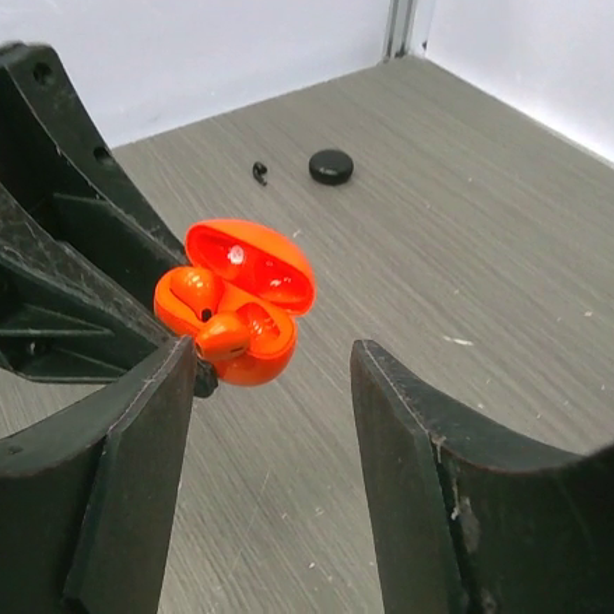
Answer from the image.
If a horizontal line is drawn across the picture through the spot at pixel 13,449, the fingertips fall above it.
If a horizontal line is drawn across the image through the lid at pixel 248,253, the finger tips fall below it.
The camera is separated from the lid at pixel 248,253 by 17 centimeters.
